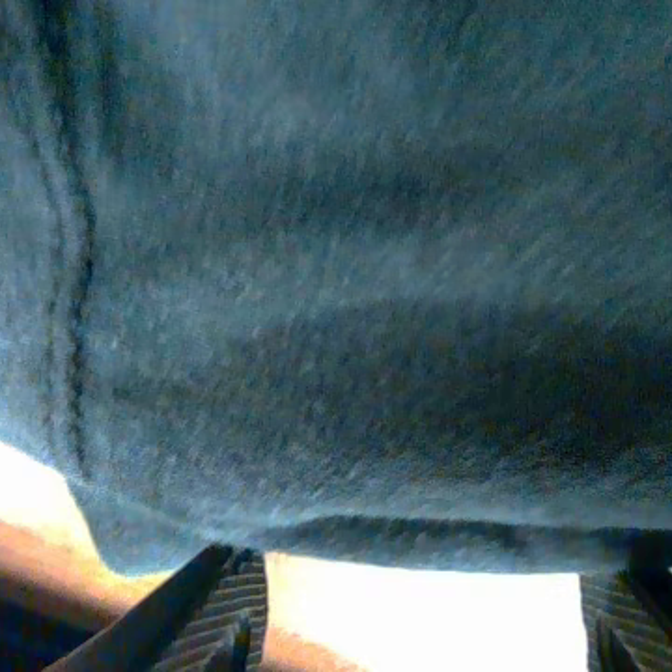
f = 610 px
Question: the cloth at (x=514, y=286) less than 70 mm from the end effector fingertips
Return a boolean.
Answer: true

